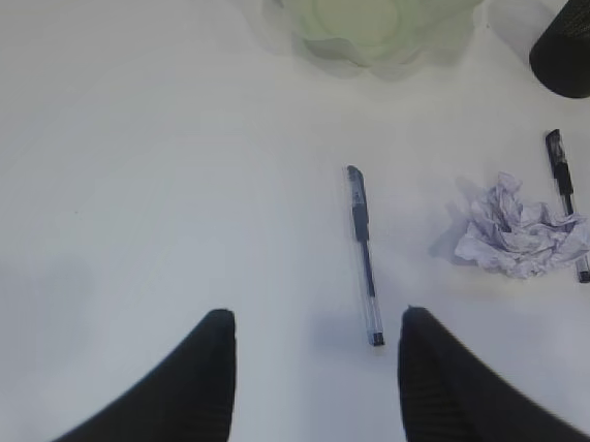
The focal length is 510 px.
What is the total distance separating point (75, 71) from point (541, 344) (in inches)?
17.56

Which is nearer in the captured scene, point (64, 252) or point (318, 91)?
point (64, 252)

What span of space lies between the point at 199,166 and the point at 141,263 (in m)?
0.093

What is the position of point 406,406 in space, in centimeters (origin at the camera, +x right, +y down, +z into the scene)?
(2.4, 4.1, 11.2)

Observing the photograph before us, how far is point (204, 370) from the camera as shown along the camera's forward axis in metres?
0.092

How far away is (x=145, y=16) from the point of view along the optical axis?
478 mm

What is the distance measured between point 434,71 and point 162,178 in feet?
0.929

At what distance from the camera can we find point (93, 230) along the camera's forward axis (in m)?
0.389

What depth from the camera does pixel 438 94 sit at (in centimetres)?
48.9

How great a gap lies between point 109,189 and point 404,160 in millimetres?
250

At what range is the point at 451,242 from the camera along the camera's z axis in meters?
0.426

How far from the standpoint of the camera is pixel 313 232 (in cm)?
41.2

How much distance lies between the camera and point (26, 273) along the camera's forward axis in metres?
0.370

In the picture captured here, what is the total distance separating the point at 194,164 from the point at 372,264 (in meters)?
0.167

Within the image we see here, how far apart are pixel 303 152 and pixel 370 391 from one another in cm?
20.3

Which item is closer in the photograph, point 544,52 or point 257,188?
point 257,188

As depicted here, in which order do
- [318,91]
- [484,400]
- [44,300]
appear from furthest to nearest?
1. [318,91]
2. [44,300]
3. [484,400]

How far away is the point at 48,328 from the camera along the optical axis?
35.7 cm

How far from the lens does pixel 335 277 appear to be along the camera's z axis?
1.310 ft

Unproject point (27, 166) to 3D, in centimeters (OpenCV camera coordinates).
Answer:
(-20.7, -4.2, 40.2)

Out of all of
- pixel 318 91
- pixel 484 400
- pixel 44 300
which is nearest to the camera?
pixel 484 400

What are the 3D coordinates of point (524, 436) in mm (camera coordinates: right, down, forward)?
(31, 29, 69)

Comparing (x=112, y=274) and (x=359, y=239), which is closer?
(x=112, y=274)
